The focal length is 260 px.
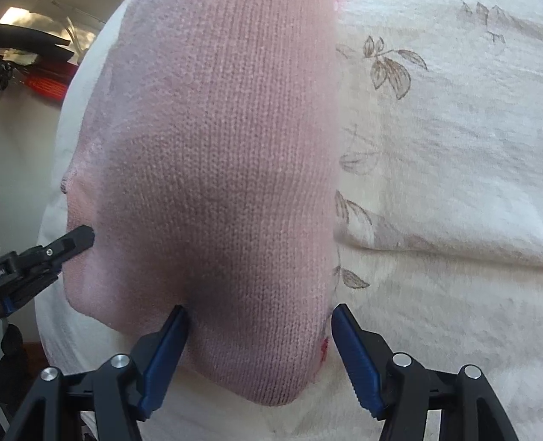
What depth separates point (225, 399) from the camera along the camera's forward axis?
151mm

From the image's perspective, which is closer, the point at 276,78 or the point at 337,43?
the point at 276,78

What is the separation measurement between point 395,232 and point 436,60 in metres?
0.115

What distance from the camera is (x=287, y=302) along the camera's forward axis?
0.101 metres

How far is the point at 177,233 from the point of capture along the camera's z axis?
0.332ft

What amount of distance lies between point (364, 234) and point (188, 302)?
9.5 cm

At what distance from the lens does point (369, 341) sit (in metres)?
0.085

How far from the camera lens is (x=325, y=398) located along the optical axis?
0.433 ft

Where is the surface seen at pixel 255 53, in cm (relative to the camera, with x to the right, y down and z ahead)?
(-0.5, -6.1, 8.2)

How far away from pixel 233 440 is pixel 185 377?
0.211 feet

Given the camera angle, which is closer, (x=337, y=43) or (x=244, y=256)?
(x=244, y=256)

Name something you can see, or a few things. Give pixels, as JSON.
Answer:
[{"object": "violin", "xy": [16, 69]}]

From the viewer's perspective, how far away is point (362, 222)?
0.135 m

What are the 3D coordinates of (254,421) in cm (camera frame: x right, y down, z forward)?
(-1.1, 13.8, 14.3)

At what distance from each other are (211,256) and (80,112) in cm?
44.0

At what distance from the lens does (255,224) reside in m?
0.095

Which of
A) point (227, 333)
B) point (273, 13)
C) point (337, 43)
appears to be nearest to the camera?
point (273, 13)

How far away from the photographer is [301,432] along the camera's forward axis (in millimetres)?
132
